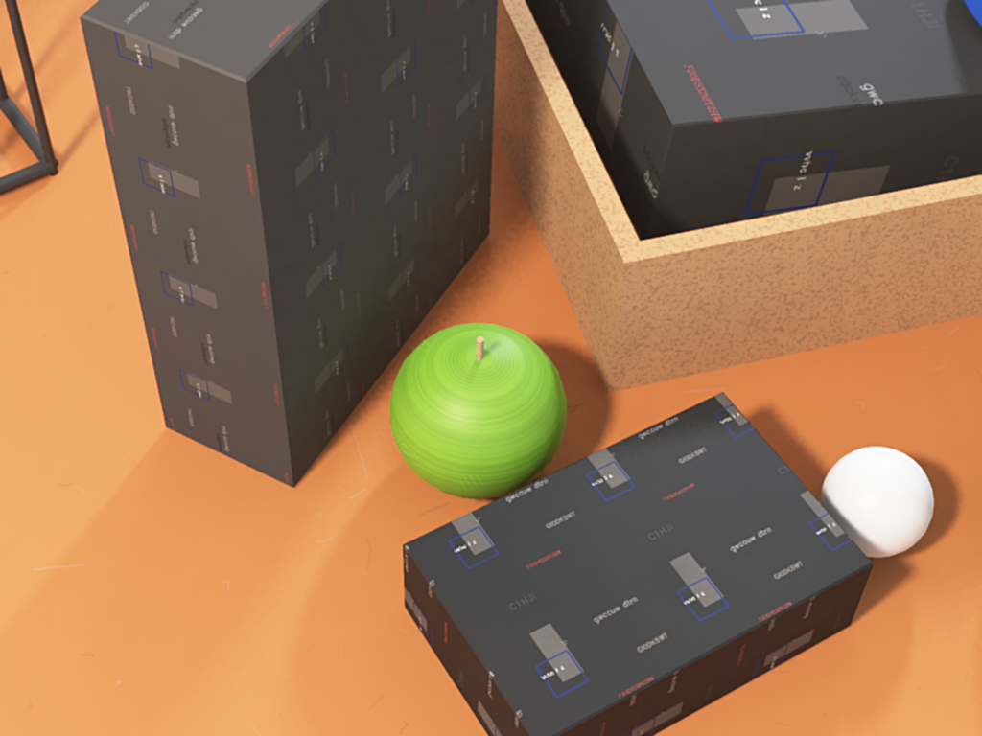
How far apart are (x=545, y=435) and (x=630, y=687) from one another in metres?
0.103

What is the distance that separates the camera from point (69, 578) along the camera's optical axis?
22.98 inches

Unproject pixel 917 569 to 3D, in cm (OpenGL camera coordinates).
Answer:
(15.6, -7.4, -59.5)

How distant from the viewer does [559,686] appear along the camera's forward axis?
0.514m

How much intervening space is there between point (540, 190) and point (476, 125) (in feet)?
0.199

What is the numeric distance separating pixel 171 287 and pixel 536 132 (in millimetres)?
186

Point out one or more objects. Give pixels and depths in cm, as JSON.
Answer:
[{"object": "ball", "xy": [878, 499], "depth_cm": 57.0}]

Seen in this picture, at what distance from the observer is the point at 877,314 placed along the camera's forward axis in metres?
0.656

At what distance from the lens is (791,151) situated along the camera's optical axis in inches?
25.85

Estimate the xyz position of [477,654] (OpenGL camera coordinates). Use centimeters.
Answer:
(-0.4, -9.2, -52.1)

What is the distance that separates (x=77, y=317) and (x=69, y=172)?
0.285 feet

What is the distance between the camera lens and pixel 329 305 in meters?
0.573

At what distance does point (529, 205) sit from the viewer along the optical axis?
0.707 m

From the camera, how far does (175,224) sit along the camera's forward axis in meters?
0.527

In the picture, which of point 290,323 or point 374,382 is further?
point 374,382

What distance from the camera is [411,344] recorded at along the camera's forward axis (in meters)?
0.658

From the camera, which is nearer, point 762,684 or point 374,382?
point 762,684

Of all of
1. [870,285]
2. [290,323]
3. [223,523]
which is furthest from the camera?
[870,285]
